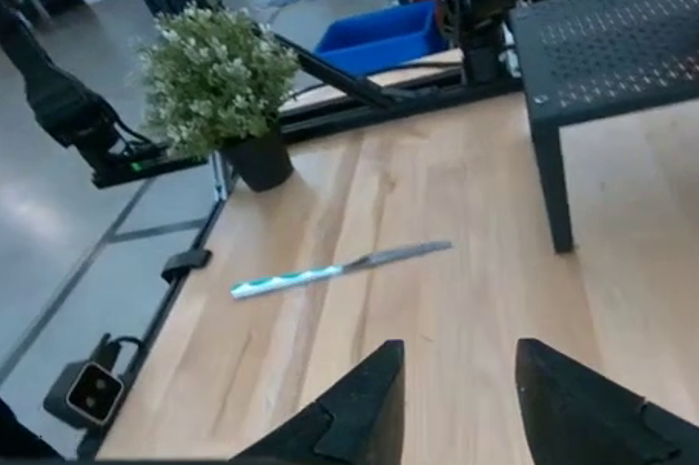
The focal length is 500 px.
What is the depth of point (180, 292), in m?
0.55
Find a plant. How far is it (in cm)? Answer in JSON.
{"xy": [218, 69], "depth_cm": 51.2}
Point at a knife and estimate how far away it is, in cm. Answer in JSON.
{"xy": [252, 287], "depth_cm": 51.3}
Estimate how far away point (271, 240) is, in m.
0.57
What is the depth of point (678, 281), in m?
0.38
